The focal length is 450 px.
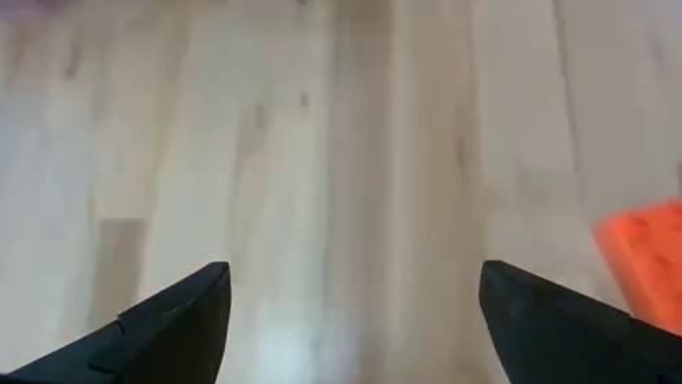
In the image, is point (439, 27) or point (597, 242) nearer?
point (597, 242)

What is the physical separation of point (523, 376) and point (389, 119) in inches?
7.00

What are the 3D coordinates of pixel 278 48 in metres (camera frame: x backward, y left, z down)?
(-0.278, 0.039, -0.088)

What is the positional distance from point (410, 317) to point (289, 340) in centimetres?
5.8

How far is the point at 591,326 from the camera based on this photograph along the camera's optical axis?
7.3 centimetres

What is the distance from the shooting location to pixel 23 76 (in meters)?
0.296

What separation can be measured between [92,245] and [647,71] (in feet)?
1.017

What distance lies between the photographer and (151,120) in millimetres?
269

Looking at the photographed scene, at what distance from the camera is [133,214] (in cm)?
24.8

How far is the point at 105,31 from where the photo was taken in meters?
0.301

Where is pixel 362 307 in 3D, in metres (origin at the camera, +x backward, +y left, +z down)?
(-0.215, -0.010, 0.055)

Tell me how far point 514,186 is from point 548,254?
0.036 meters

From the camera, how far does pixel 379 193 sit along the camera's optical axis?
235 millimetres

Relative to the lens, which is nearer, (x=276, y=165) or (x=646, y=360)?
(x=646, y=360)

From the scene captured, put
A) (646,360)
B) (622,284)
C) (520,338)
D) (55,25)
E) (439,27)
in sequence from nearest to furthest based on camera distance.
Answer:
1. (646,360)
2. (520,338)
3. (622,284)
4. (439,27)
5. (55,25)

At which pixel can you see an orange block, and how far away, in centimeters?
[674, 264], 18.8 centimeters

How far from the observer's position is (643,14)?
10.05 inches

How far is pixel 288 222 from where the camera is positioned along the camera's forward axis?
0.772ft
